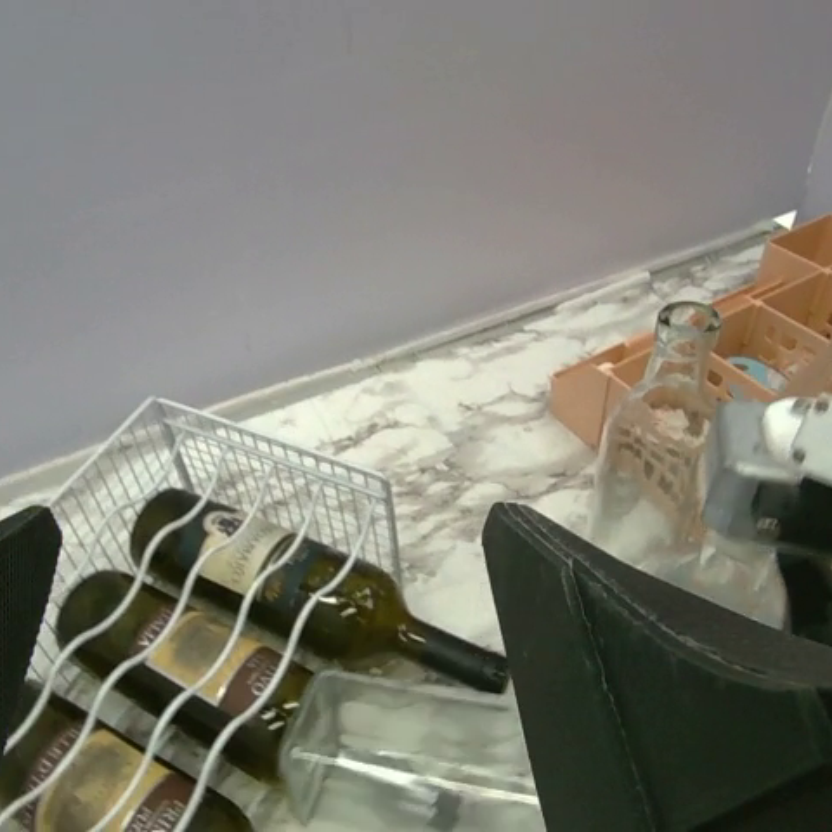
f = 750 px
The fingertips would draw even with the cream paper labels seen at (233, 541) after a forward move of 20.3 centimetres.
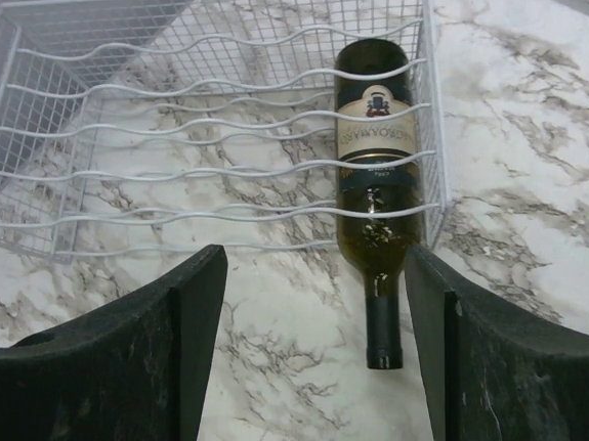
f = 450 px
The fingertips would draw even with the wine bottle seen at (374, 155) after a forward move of 18.7 centimetres.
